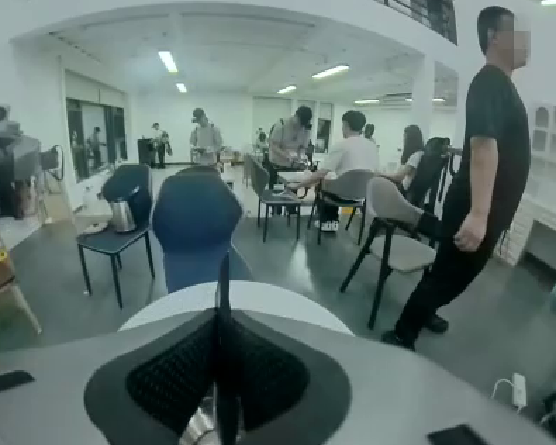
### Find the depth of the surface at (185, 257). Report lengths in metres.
Somewhere near 0.961 m.

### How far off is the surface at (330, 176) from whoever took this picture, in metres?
It's roughly 2.055 m from the lens.

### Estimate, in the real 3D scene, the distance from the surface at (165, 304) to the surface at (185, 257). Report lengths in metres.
It's about 0.585 m.

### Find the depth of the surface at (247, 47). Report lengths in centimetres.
The surface at (247, 47) sits about 315.4 cm away.

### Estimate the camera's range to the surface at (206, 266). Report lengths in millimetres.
948 mm or so.

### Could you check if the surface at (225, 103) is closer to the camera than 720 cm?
Yes

